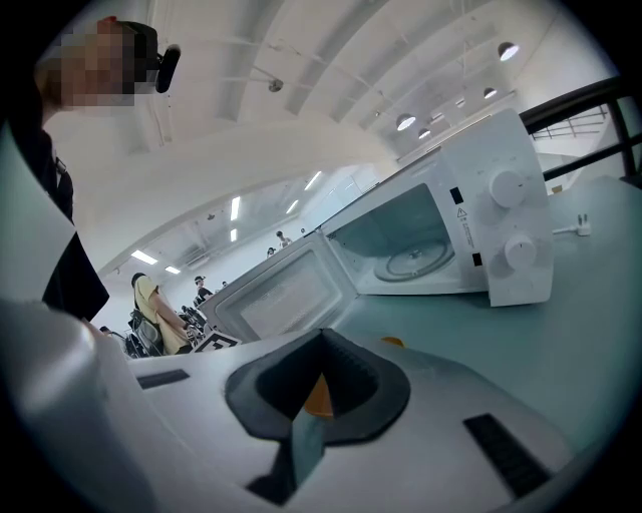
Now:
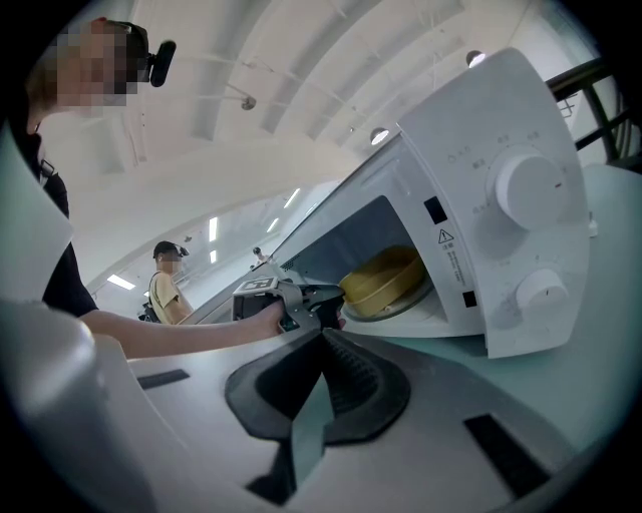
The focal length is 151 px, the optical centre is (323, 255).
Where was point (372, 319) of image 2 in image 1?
[402, 280]
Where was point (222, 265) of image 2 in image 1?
[241, 243]
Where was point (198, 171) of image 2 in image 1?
[223, 152]
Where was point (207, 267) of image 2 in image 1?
[227, 245]
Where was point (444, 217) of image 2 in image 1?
[462, 200]
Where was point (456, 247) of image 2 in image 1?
[468, 220]
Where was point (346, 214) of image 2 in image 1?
[397, 194]
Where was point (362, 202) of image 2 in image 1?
[409, 186]
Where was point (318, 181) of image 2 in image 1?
[341, 165]
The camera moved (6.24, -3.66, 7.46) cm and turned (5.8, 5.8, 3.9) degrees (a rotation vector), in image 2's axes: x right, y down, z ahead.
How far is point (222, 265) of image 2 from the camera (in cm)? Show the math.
In image 1: (241, 243)
Lens distortion: too large to triangulate
Estimated depth ≈ 494.7 cm
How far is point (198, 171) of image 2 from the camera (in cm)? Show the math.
In image 1: (223, 152)
Lens distortion: too large to triangulate
Estimated depth ≈ 172.6 cm
